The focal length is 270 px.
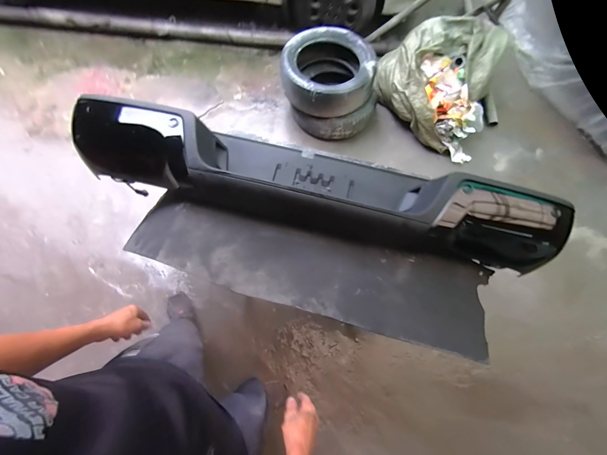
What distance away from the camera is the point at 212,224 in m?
0.850

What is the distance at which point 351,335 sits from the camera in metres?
1.320

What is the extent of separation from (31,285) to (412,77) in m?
2.310

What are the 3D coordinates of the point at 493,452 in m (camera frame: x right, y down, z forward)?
(0.830, 0.982, 1.164)

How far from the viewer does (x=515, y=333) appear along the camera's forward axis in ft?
4.496

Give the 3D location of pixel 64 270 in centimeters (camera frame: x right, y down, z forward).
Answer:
(-120.0, 21.6, 134.3)

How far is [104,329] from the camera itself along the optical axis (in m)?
0.538

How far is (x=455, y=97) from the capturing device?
1672 mm

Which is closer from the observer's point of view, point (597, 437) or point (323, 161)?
point (323, 161)

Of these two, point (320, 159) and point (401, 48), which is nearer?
point (320, 159)

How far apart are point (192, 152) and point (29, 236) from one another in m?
1.286

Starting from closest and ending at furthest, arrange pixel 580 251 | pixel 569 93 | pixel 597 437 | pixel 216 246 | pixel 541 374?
pixel 216 246, pixel 597 437, pixel 541 374, pixel 580 251, pixel 569 93

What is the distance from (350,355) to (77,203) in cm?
164.3

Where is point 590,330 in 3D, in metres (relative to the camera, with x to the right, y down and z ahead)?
(1.481, 0.532, 1.377)

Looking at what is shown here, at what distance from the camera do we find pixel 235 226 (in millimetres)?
847

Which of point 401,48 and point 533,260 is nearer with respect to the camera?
point 533,260

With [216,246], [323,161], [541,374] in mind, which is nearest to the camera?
[216,246]

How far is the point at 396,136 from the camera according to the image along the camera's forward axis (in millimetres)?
1757

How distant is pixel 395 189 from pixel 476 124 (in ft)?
3.991

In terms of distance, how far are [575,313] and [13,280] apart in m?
2.906

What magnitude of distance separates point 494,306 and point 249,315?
51.31 inches

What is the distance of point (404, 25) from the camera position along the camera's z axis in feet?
5.998

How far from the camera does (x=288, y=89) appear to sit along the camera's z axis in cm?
148.6
